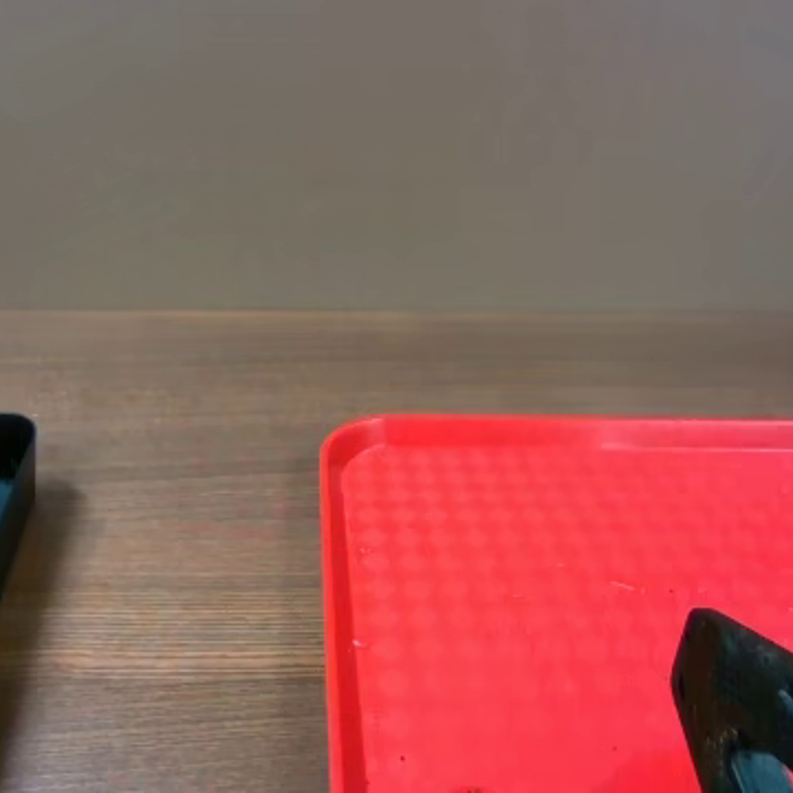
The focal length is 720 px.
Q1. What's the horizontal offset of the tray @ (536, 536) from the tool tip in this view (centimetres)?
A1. From here, 11.2 centimeters right.

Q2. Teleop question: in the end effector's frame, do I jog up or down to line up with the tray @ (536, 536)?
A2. Shift down.

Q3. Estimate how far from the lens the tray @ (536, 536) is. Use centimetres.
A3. Around 37.1 centimeters.

